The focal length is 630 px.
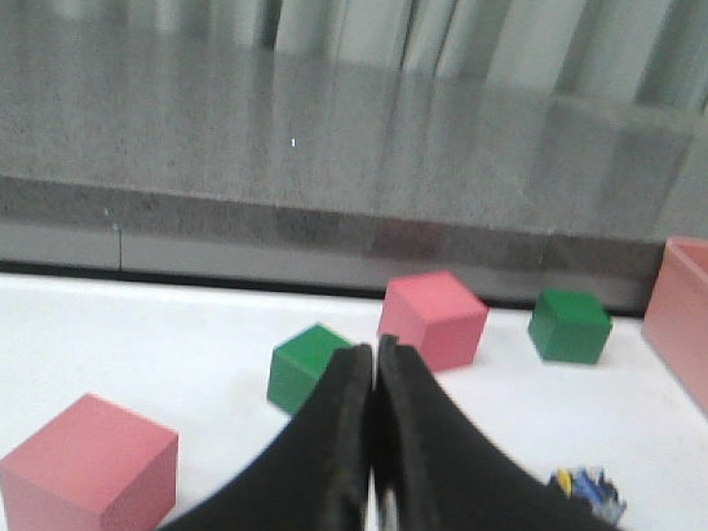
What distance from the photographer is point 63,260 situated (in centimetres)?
55.7

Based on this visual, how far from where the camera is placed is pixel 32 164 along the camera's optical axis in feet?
1.71

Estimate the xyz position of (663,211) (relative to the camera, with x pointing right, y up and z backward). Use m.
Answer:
(0.325, 0.057, -0.658)

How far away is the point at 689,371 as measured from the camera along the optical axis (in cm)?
54.0

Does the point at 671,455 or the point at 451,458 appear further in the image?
the point at 671,455

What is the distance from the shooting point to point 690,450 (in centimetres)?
47.8

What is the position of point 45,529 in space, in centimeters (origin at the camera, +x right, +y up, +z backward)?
(-15.2, -13.0, -32.6)

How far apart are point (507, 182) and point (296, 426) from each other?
2.002 feet

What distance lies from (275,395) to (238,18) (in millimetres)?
826

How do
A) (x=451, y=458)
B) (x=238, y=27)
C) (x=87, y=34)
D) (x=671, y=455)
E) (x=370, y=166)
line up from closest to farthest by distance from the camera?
(x=451, y=458) < (x=671, y=455) < (x=370, y=166) < (x=87, y=34) < (x=238, y=27)

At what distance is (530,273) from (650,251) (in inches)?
4.41

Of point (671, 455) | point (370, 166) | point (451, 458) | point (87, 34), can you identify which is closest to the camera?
point (451, 458)

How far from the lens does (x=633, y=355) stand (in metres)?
0.58

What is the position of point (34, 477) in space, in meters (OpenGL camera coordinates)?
(-0.152, -0.101, -0.314)

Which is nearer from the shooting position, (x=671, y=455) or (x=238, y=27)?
(x=671, y=455)

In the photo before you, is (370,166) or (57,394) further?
(370,166)

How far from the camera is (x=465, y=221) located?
55.9 centimetres

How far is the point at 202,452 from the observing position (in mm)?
416

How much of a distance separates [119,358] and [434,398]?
431 mm

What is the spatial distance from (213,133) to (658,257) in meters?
0.45

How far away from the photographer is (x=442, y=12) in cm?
109.0

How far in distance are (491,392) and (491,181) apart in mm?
244

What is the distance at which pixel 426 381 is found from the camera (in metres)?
0.10
